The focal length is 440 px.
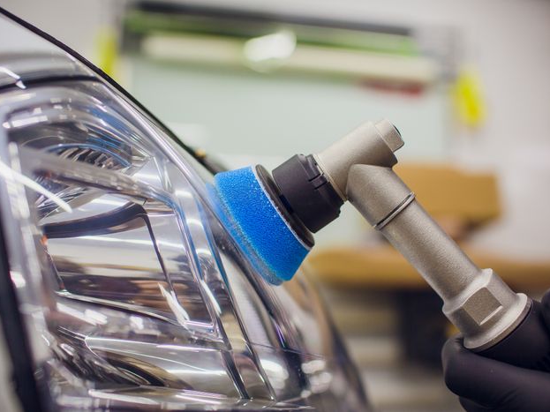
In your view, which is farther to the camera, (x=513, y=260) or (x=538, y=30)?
(x=538, y=30)

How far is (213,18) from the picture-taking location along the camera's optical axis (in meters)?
1.40

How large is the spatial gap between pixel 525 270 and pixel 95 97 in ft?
3.89

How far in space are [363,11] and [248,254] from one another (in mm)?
1494

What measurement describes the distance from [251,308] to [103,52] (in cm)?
122

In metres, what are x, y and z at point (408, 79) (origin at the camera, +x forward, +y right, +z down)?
(1.51, 0.46, -0.44)

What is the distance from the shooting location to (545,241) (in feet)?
5.27

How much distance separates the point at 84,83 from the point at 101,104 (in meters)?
0.02

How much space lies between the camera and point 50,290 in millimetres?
258

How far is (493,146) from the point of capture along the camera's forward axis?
163cm

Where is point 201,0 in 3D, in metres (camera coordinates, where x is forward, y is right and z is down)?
(1.43, -0.24, -0.68)

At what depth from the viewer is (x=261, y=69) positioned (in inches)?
56.7

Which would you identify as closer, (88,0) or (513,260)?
(513,260)

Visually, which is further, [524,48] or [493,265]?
[524,48]

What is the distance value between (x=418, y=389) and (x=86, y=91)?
4.27 ft

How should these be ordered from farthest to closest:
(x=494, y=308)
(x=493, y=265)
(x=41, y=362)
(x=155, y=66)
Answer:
1. (x=155, y=66)
2. (x=493, y=265)
3. (x=494, y=308)
4. (x=41, y=362)

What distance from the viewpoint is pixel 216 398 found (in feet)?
0.93

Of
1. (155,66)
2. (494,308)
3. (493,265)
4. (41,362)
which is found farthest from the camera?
(155,66)

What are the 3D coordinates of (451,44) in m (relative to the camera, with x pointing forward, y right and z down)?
(1.58, 0.64, -0.59)

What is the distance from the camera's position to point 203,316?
0.97 feet

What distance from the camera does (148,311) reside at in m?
0.29

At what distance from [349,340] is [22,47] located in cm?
119

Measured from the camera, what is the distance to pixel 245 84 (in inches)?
56.6
